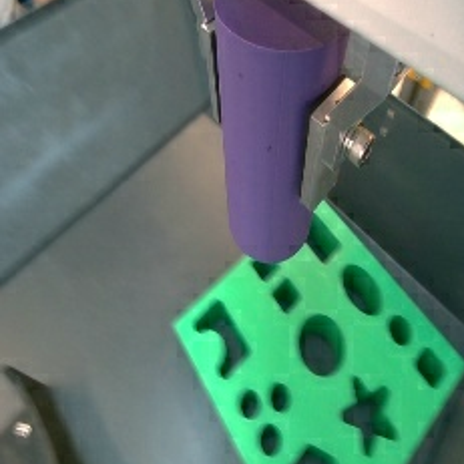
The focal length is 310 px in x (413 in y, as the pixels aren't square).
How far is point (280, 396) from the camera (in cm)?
35.6
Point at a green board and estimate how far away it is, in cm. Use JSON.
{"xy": [316, 358], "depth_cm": 38.3}
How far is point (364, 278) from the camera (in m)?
0.395
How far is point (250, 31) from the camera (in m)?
0.107
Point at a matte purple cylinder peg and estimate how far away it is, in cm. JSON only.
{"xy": [278, 55], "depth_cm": 10.4}
